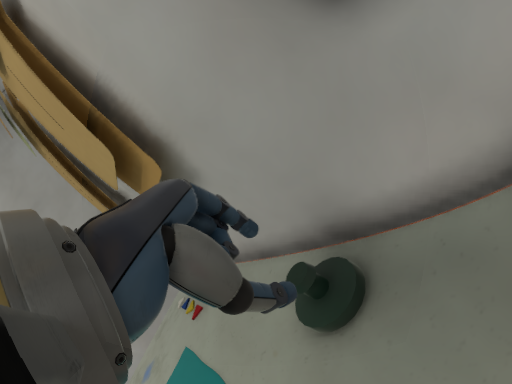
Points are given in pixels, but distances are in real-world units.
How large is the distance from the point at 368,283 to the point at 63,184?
4.465 feet

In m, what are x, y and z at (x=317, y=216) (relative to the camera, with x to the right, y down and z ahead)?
(0.078, 0.031, 0.273)

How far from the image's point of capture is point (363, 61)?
0.392 ft

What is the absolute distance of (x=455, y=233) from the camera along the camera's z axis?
12.7cm

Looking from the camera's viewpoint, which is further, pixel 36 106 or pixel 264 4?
pixel 36 106

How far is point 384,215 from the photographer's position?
220 millimetres

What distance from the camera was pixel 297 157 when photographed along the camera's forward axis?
0.214 m

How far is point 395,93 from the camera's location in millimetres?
125

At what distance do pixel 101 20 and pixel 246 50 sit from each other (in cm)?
19.1

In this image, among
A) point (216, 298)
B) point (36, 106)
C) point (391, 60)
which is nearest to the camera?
point (216, 298)

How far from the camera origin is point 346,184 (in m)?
0.212

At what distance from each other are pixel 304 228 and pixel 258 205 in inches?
2.89

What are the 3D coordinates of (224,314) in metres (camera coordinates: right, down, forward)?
(-0.059, 0.231, 0.371)

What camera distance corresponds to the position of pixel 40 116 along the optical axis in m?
0.270

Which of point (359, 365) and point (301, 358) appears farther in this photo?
point (301, 358)

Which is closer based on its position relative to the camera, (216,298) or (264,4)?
(216,298)

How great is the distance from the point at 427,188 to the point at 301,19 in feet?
0.596

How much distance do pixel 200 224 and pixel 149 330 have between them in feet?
3.718

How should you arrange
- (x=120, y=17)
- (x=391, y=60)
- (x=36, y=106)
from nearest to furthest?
(x=391, y=60)
(x=120, y=17)
(x=36, y=106)

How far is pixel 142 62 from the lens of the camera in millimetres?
190

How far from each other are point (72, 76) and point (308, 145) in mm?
399

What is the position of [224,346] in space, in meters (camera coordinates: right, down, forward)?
(-0.051, 0.250, 0.295)

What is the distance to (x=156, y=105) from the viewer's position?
23.5cm
